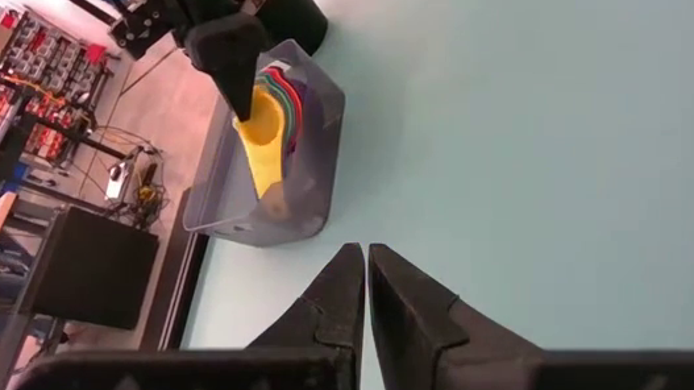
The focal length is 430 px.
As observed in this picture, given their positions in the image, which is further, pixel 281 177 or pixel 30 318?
pixel 30 318

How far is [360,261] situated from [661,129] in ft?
0.79

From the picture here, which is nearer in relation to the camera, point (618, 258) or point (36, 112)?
point (618, 258)

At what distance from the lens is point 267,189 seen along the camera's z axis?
0.37m

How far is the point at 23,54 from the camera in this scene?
4264 mm

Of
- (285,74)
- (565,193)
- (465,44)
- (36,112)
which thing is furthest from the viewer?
(36,112)

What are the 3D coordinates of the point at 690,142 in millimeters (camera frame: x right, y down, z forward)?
(186, -28, 237)

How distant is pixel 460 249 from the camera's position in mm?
304

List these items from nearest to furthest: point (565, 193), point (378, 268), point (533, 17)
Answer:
point (378, 268) → point (565, 193) → point (533, 17)

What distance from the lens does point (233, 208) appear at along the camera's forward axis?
523 millimetres

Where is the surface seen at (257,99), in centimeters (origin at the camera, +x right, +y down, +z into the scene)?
(-8.4, -8.9, 39.2)

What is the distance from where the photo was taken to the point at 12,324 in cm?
226.8

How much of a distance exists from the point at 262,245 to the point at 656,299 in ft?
1.11

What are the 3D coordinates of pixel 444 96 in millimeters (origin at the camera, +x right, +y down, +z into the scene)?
(83, -84, 369)

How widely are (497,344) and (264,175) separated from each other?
1.142ft

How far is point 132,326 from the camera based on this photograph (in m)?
2.38

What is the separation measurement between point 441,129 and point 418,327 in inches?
12.15

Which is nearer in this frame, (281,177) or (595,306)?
(595,306)

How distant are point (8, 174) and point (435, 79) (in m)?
3.28

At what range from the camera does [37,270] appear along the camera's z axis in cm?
204.6

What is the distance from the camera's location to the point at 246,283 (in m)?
0.46

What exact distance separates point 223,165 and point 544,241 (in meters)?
0.39

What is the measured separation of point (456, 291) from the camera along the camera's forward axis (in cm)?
29.5
